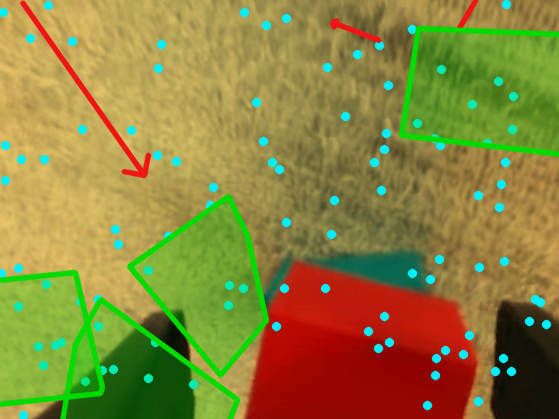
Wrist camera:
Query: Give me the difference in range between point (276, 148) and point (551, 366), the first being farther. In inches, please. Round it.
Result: 4 inches
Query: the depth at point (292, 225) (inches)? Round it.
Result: 8 inches
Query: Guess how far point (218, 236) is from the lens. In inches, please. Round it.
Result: 8 inches
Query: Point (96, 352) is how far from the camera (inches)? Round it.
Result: 9 inches
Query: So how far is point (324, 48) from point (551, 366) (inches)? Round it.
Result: 5 inches
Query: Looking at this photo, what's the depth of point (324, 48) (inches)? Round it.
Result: 8 inches
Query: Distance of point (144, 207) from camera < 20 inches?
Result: Yes
